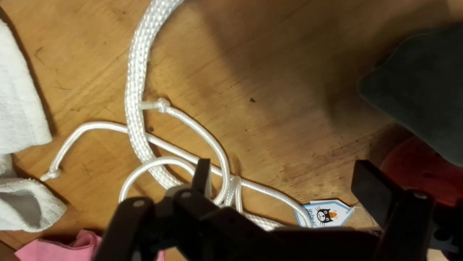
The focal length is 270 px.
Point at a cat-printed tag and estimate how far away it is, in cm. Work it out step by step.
Position in the image: (330, 213)
Edge pixels: (308, 214), (353, 211)
Apparent size = √((353 - 308)² + (214 - 211)²) = 45 px
Real size ≈ 4.2 cm
Distance from the camera = focal length · real size / apparent size = 270 · 4.2 / 45 = 25.2 cm
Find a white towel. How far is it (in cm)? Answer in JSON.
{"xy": [33, 209], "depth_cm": 27.6}
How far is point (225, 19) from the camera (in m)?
0.183
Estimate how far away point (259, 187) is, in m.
0.252
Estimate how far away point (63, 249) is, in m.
0.293
